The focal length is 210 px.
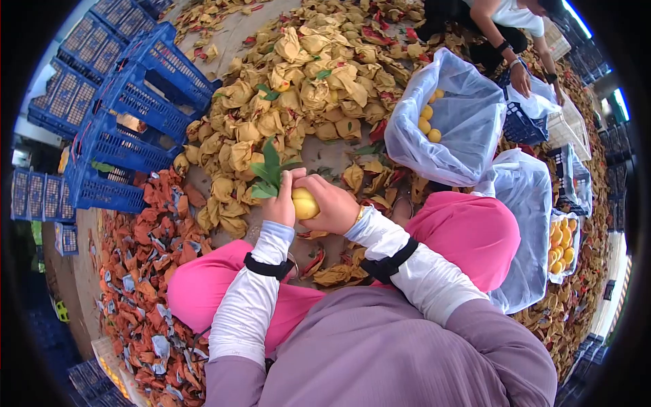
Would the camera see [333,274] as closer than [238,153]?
No

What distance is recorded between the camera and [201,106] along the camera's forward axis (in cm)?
78.1

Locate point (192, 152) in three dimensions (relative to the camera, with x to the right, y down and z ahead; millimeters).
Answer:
(-551, -241, 733)

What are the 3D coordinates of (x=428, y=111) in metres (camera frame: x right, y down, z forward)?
(0.416, -0.381, 0.671)

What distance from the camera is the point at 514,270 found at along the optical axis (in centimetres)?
47.5

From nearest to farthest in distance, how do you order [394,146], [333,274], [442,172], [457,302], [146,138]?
[457,302] < [442,172] < [394,146] < [333,274] < [146,138]

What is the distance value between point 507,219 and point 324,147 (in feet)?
2.18

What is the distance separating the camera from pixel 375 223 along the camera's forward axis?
1.136 ft

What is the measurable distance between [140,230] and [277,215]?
814 mm

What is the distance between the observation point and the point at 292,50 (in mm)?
493

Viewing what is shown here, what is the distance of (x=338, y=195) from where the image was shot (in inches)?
14.10

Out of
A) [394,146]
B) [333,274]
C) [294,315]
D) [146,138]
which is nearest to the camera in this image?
[294,315]

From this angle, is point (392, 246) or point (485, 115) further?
point (485, 115)

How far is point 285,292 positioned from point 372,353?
1.000 feet

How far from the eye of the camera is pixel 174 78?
53.4cm

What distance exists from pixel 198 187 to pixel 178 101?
56.9 cm

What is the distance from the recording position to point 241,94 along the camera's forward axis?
59.6cm

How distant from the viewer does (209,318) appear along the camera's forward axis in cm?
32.3

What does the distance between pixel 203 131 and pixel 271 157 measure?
0.66m

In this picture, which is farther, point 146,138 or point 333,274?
point 146,138

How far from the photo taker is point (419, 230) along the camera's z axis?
499 millimetres

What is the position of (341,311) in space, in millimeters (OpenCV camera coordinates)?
(33, 180, 333)

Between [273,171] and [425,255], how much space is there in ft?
0.95
